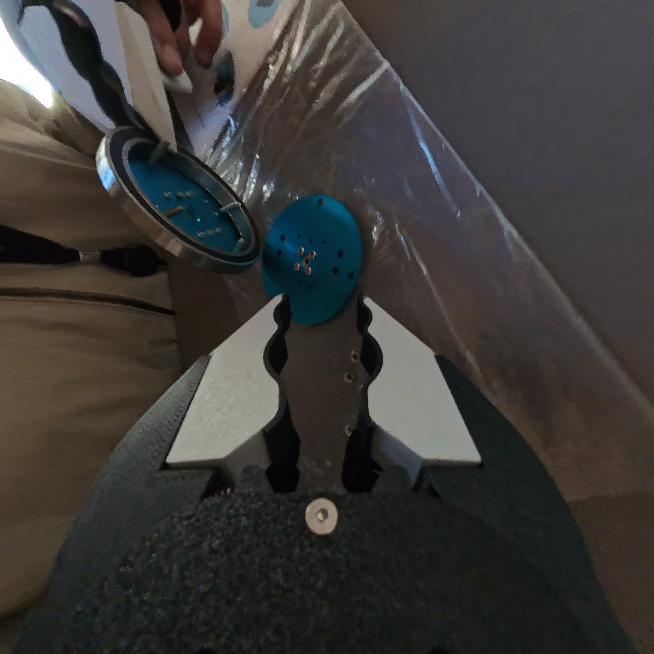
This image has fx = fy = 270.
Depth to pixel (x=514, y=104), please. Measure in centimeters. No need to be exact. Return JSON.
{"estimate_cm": 11}
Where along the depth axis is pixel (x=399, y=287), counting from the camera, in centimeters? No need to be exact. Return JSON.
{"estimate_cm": 14}
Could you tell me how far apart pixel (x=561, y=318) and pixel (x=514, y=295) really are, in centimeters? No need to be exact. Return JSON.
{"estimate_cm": 2}
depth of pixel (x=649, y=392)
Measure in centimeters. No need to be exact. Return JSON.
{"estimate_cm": 9}
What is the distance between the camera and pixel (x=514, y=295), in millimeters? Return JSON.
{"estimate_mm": 116}
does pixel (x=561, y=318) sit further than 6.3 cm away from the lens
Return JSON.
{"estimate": true}
